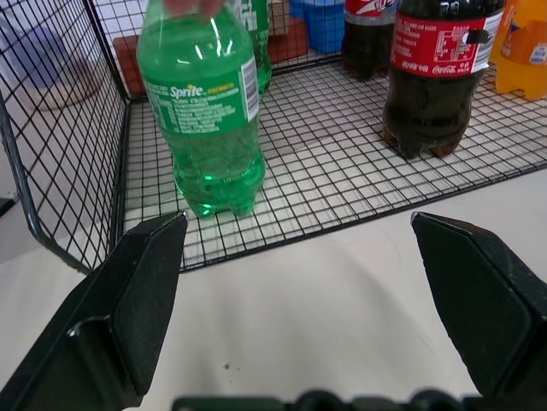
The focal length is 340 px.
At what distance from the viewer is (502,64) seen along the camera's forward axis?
0.31m

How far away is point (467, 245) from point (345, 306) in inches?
4.38

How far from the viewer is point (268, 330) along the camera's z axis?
0.567 ft

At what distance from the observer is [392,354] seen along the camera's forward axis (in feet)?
0.51

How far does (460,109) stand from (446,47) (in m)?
0.05

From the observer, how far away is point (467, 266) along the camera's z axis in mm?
76

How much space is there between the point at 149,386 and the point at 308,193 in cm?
19.0

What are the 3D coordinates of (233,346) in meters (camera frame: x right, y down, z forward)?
(-0.020, 0.070, 0.169)

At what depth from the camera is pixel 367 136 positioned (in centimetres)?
29.4

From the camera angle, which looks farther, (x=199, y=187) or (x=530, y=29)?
(x=530, y=29)

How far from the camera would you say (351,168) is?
0.26 metres

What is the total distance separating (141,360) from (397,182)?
0.714ft

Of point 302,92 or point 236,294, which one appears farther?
point 302,92

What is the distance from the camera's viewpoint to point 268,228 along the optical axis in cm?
22.6

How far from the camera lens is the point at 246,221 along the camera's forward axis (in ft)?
0.76

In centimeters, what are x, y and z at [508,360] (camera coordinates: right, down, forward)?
(4.5, 3.0, 6.4)

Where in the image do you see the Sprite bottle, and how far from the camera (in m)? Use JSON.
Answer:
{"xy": [205, 107], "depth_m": 0.171}

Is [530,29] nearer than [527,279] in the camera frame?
No
